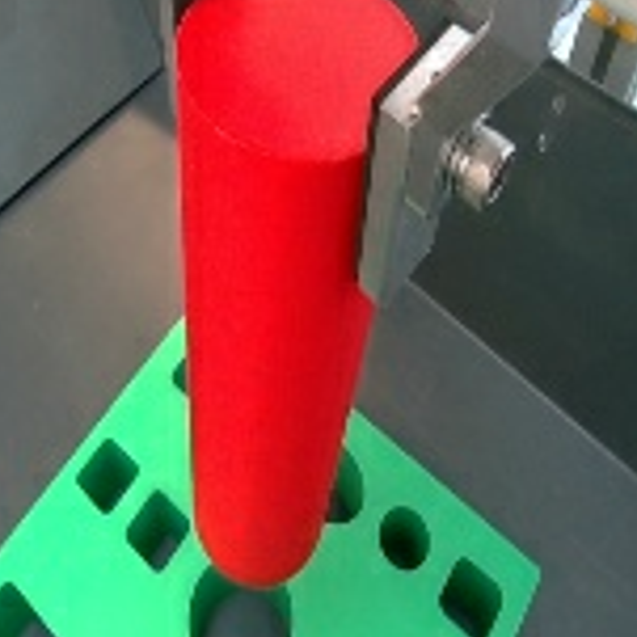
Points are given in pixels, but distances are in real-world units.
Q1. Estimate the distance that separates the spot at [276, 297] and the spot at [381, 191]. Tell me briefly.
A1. roughly 3.1 centimetres

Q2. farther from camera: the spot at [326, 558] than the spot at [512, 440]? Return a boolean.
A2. False

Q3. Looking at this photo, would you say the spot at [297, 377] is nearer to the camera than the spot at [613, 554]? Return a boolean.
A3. True

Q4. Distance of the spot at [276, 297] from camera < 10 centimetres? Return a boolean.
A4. False

